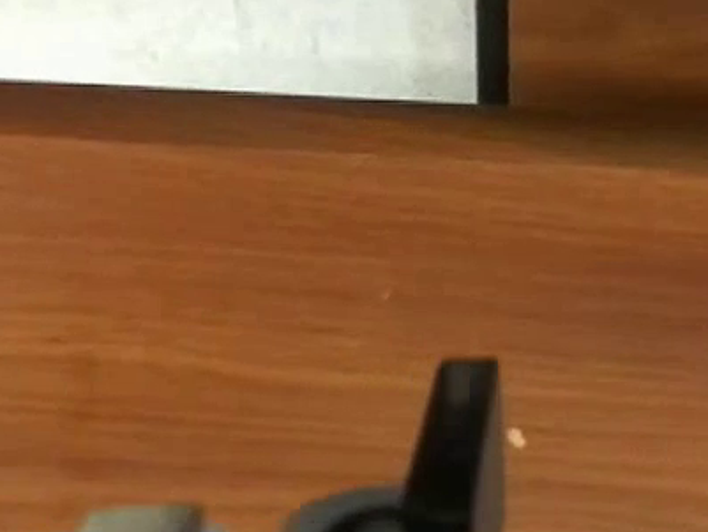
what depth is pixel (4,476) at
About 36.6 cm from the camera.
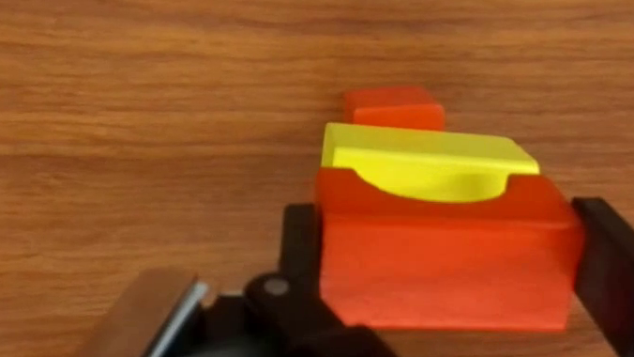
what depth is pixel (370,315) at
About 15.7 cm from the camera.
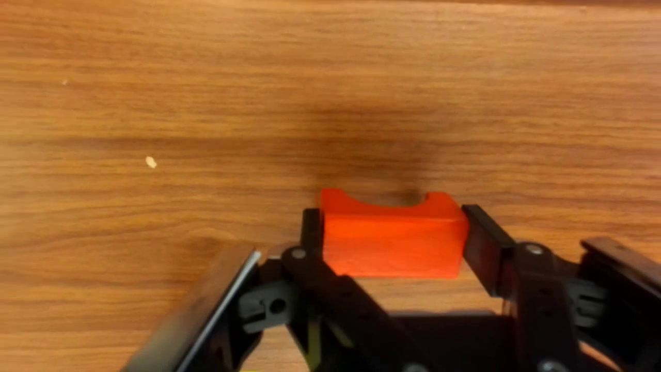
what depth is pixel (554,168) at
About 18.9 cm from the camera.
